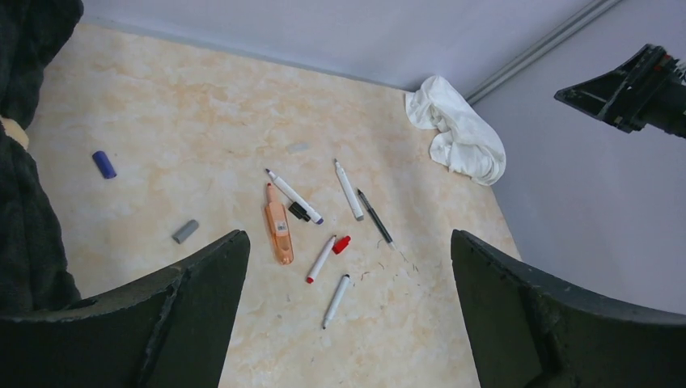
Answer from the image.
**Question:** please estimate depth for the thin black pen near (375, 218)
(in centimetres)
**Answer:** 59 cm

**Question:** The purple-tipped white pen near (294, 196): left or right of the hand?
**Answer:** left

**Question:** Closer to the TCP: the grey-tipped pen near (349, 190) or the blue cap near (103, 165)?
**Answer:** the blue cap

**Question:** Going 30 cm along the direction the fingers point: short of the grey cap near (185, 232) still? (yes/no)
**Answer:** no

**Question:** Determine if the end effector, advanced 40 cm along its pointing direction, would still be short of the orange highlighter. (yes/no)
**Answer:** no

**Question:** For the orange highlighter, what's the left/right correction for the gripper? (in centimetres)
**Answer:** left 9 cm

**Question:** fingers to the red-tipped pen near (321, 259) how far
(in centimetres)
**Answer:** 36 cm

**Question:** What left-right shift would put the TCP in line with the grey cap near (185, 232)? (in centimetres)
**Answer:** left 19 cm

